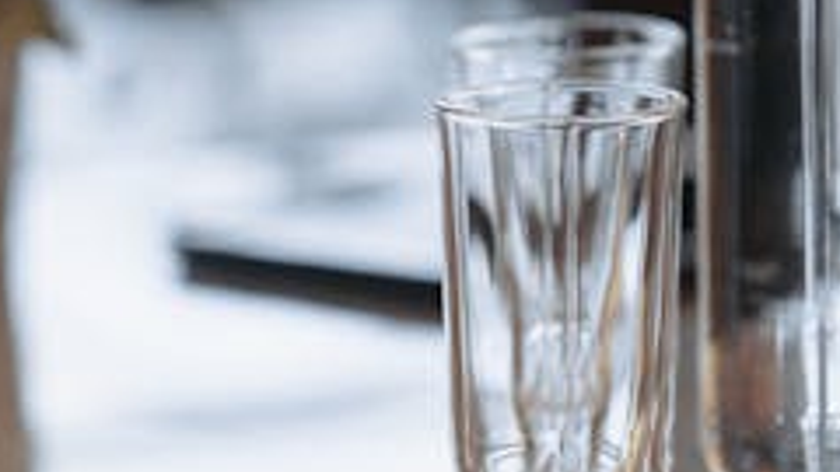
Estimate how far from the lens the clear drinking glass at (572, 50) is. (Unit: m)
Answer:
roughly 1.49 meters
